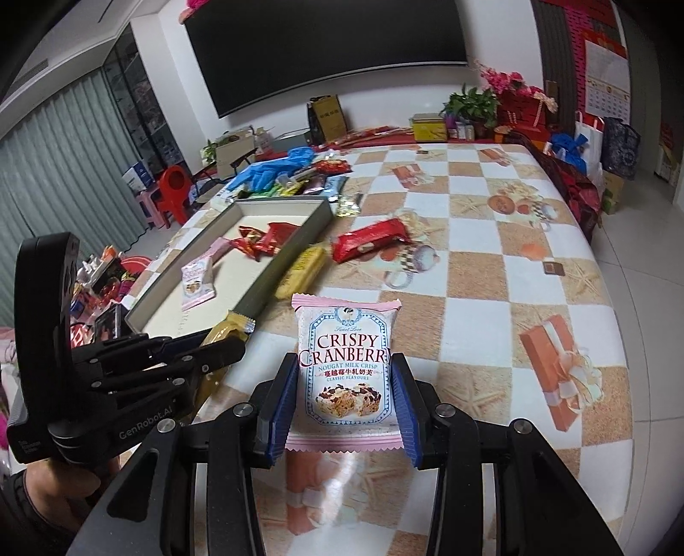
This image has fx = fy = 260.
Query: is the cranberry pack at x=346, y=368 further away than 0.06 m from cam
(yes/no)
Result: yes
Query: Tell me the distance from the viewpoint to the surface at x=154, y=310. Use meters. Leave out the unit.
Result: 0.331
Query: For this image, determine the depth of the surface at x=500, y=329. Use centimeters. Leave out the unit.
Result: 19.4
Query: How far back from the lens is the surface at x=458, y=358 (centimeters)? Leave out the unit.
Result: 18.9
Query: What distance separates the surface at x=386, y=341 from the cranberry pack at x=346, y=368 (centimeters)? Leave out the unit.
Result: 2.1
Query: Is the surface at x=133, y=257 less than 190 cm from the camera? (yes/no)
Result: yes
